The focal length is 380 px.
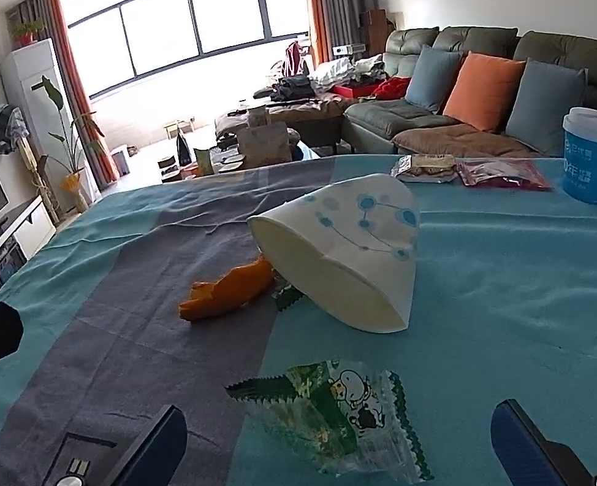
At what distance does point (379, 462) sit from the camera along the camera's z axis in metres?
0.11

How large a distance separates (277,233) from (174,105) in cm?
530.3

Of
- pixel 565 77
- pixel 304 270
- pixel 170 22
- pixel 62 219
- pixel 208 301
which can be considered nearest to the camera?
pixel 304 270

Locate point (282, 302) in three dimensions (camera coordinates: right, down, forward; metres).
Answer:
(-0.009, 0.034, 0.214)

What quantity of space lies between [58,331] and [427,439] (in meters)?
0.26

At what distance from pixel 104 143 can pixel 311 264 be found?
3958 mm

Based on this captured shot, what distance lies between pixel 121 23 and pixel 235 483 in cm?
565.8

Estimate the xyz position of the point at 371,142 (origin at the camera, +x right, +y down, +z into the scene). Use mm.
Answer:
(389, -565, 2018)

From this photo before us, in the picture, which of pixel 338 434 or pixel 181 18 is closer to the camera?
pixel 338 434

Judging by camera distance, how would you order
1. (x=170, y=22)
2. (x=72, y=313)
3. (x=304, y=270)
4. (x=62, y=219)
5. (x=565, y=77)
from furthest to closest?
(x=170, y=22) > (x=62, y=219) > (x=565, y=77) > (x=72, y=313) > (x=304, y=270)

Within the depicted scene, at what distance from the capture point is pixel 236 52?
471.6 cm

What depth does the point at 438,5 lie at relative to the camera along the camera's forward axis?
2.36 metres

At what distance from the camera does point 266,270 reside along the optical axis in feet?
0.74

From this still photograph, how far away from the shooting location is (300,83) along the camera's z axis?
2.92 metres

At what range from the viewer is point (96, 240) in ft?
1.20

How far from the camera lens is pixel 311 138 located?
249.0 cm

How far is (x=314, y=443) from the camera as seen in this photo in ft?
0.39

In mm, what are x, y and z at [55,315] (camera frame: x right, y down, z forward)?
(-203, 50, 260)

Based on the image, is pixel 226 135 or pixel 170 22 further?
pixel 170 22

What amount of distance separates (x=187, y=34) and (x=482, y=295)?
5.45m

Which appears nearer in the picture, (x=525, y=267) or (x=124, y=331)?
(x=525, y=267)

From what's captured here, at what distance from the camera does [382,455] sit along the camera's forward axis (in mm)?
114

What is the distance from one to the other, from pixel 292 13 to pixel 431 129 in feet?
13.29
